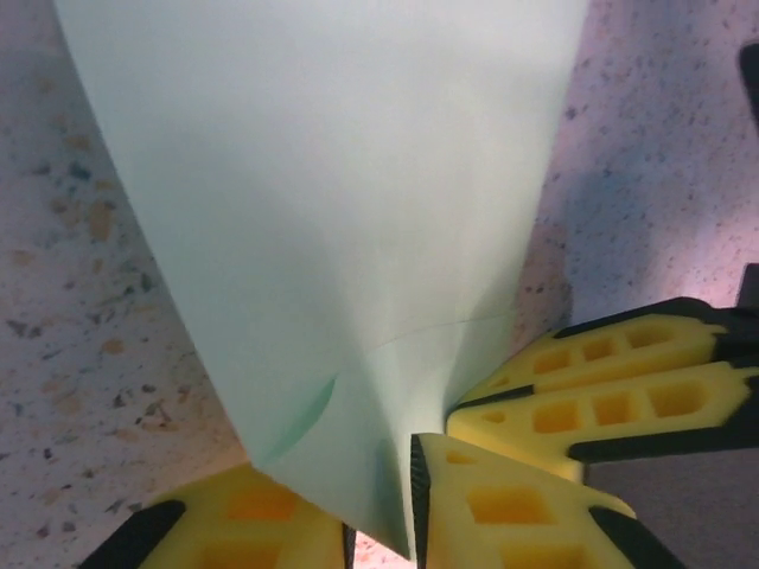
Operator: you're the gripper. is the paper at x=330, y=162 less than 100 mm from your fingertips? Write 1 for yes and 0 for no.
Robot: 1
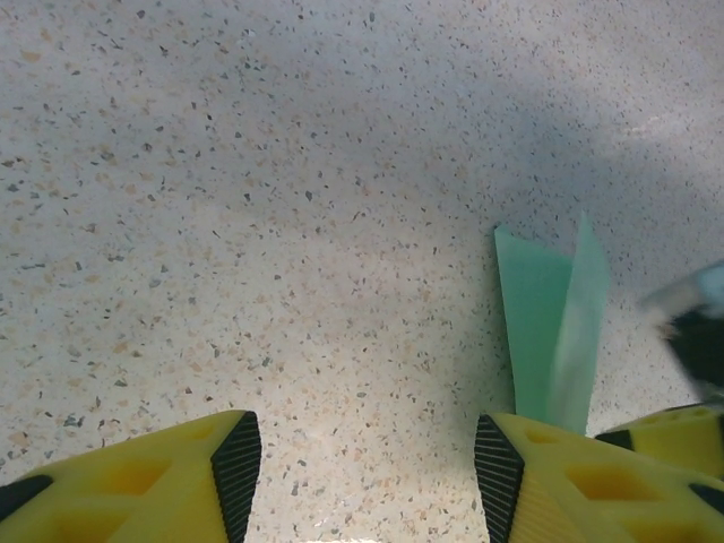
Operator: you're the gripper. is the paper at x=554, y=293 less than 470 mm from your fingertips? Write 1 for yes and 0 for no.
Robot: 1
